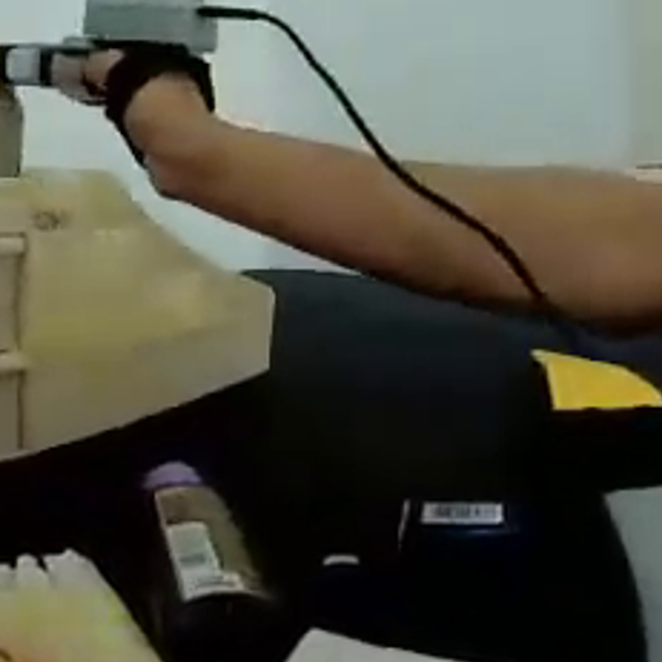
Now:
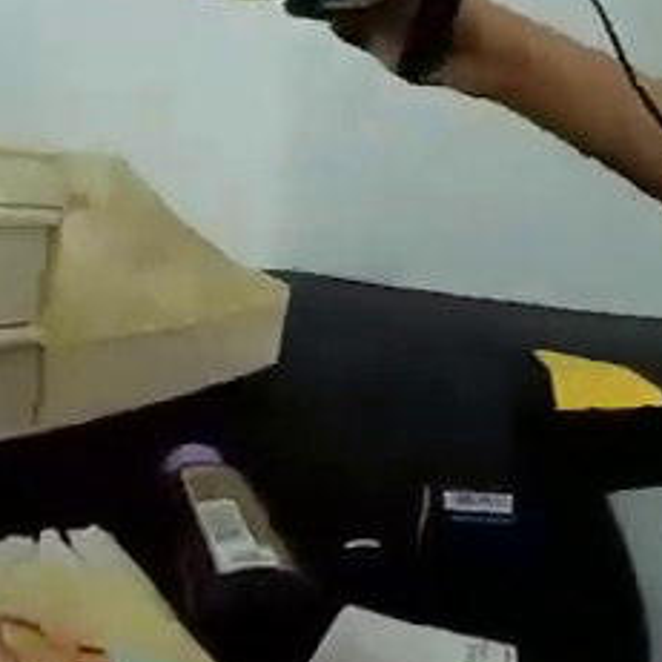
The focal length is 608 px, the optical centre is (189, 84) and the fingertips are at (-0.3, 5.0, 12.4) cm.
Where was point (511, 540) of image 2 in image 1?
[500, 547]
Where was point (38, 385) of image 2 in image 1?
[20, 410]
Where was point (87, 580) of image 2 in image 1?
[58, 606]
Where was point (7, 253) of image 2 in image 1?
out of view
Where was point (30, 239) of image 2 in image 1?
out of view
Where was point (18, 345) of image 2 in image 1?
out of view
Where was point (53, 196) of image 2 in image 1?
[19, 223]
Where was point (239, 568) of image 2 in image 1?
[202, 594]
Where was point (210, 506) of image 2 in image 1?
[180, 529]
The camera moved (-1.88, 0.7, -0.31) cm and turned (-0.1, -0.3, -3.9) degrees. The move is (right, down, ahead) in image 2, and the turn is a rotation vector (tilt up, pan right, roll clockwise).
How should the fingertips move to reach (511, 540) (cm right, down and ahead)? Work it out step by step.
In image 1: (500, 547)
Lens distortion: too large to triangulate
Estimated depth ≈ 14.7 cm
Right of the camera ≈ 11.5 cm
Down from the camera ≈ 16.2 cm
From the fingertips = (right, down, depth) - fingertips = (11.5, 16.2, 14.7) - (-0.3, 5.0, 12.4) = (11.8, 11.2, 2.3) cm
Between the fingers? no
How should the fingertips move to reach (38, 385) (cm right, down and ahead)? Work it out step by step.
In image 1: (20, 410)
Lens distortion: too large to triangulate
Estimated depth ≈ 26.8 cm
Right of the camera ≈ -7.5 cm
Down from the camera ≈ 14.9 cm
From the fingertips = (right, down, depth) - fingertips = (-7.5, 14.9, 26.8) - (-0.3, 5.0, 12.4) = (-7.2, 9.9, 14.4) cm
Between the fingers? no
